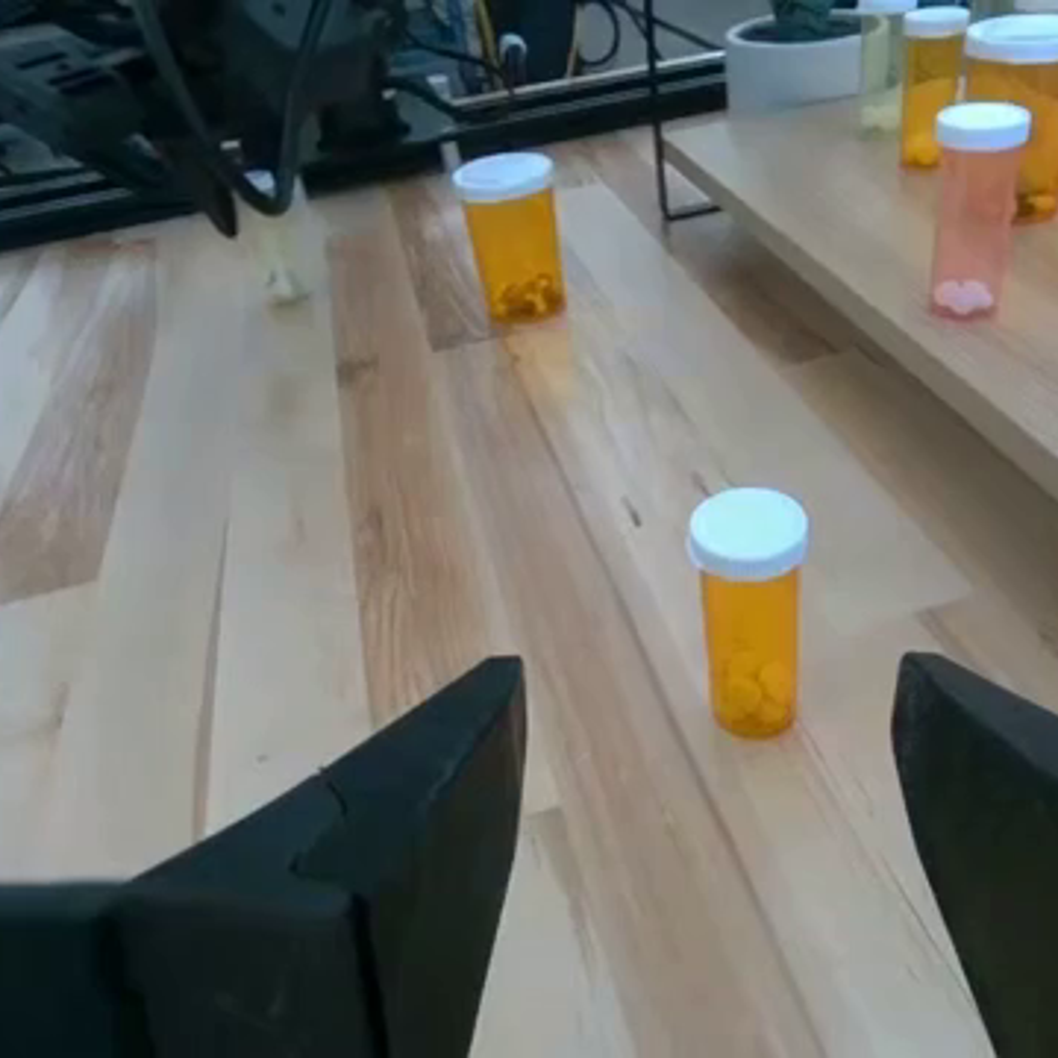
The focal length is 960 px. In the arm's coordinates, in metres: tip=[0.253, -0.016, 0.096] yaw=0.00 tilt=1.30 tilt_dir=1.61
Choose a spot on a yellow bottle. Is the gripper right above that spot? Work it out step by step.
Yellow bottle: at (747, 533)
Spot straight below the gripper: below the picture
Gap right in the picture ~ 0.010 m
Gap up in the picture ~ 0.097 m
Picture right, in the arm's axes = (cos(yaw), sin(yaw)) = (cos(0.00), sin(0.00)) = (1.000, 0.000)
Picture up, in the arm's axes = (-sin(yaw), cos(yaw)) = (0.000, 1.000)
Move = gap right * picture right + gap up * picture up = 0.010 * (1.000, 0.000) + 0.097 * (0.000, 1.000) = (0.010, 0.097) m
Goal = tip + move = (0.253, -0.016) + (0.010, 0.097) = (0.263, 0.081) m
Distance to move = sqrt(0.010**2 + 0.097**2) = 0.098 m
Lined up (within 0.02 m)? 0.098 >= 0.02, so no
